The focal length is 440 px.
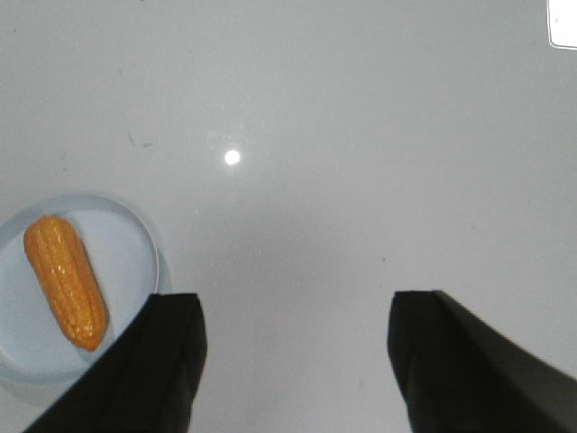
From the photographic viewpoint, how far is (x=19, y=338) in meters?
0.413

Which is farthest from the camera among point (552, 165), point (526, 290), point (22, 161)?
point (22, 161)

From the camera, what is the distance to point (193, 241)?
0.441 m

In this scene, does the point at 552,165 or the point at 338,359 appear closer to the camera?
the point at 338,359

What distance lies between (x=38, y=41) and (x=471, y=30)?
51.8cm

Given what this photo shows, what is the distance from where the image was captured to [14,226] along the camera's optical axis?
17.88 inches

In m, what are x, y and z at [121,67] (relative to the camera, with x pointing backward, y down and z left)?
(-0.526, -0.163, 0.193)

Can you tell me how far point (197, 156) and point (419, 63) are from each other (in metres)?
0.271

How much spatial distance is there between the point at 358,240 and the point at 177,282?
179mm

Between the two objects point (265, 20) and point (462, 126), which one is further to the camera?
point (265, 20)

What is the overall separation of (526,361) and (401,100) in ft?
1.453

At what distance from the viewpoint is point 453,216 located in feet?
1.433

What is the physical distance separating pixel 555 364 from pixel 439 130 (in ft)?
0.801

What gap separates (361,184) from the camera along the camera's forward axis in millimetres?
455

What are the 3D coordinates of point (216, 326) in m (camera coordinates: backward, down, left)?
(-0.409, 0.110, 0.063)

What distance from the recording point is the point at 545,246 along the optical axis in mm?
422

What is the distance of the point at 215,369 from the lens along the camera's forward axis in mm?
395

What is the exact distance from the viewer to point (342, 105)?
491mm

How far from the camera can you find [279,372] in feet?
1.285

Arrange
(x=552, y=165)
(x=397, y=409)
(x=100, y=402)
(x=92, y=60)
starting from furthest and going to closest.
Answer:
(x=92, y=60), (x=552, y=165), (x=397, y=409), (x=100, y=402)

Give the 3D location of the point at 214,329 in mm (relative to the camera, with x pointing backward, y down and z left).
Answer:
(-408, 113, 65)

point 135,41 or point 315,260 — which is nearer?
point 315,260

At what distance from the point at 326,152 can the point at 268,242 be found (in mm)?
116
